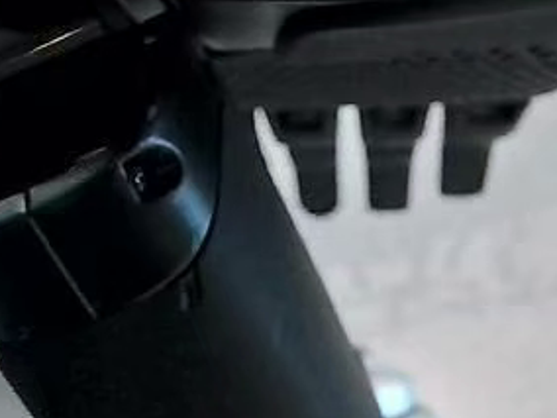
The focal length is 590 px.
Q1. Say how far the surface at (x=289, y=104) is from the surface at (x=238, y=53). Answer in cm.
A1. Looks like 1.5 centimeters.

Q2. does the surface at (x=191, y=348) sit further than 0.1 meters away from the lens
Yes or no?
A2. No

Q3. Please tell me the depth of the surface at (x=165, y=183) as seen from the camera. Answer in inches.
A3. The camera is 2.3 inches from the surface at (x=165, y=183).

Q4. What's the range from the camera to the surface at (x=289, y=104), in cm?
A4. The camera is 7.9 centimeters from the surface at (x=289, y=104).

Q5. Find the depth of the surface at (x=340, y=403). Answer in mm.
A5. Estimated at 74 millimeters.

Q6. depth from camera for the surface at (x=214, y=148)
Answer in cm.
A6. About 6.3 centimeters.

